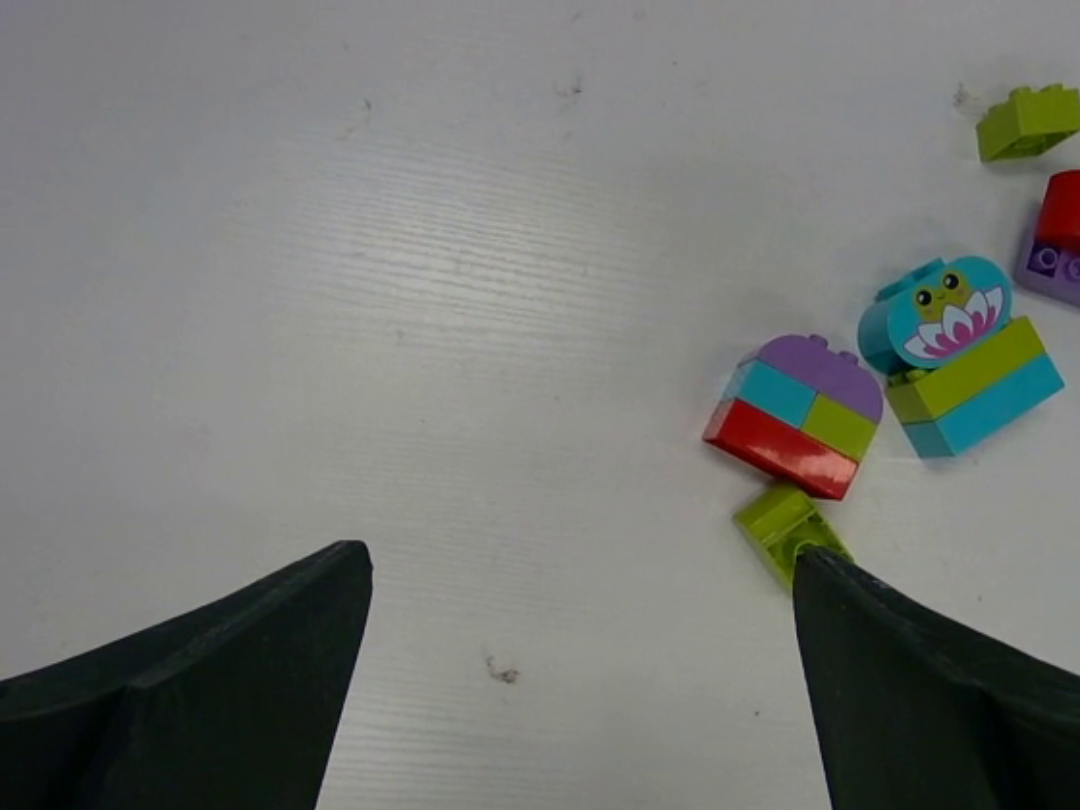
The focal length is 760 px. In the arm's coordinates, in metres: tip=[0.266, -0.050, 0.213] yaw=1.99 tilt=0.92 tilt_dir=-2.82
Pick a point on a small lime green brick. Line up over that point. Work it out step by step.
Small lime green brick: pixel (1032, 120)
Spot straight below the gripper: (537, 526)
Offset right in the image ≈ 0.220 m
Offset up in the image ≈ 0.183 m
Image right, in the arm's axes = (cos(yaw), sin(yaw)) = (cos(1.99), sin(1.99)) = (-0.407, 0.913)
Image up, in the arm's axes = (-sin(yaw), cos(yaw)) = (-0.913, -0.407)
Move = offset right × image right + offset up × image up = 0.220 × (-0.407, 0.913) + 0.183 × (-0.913, -0.407) = (-0.257, 0.126) m
Target = tip + move = (0.266, -0.050) + (-0.257, 0.126) = (0.009, 0.076) m
Length of the move = √((-0.257)² + 0.126²) = 0.286 m
Already lined up (within 0.02 m)? 0.286 ≥ 0.02, so no
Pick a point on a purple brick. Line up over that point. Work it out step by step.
Purple brick: pixel (807, 357)
Spot straight below the gripper: (537, 526)
Offset right in the image ≈ 0.114 m
Offset up in the image ≈ 0.074 m
Image right, in the arm's axes = (cos(yaw), sin(yaw)) = (cos(1.99), sin(1.99)) = (-0.407, 0.913)
Image up, in the arm's axes = (-sin(yaw), cos(yaw)) = (-0.913, -0.407)
Move = offset right × image right + offset up × image up = 0.114 × (-0.407, 0.913) + 0.074 × (-0.913, -0.407) = (-0.114, 0.074) m
Target = tip + move = (0.266, -0.050) + (-0.114, 0.074) = (0.152, 0.024) m
Length of the move = √((-0.114)² + 0.074²) = 0.136 m
Already lined up (within 0.02 m)? 0.136 ≥ 0.02, so no
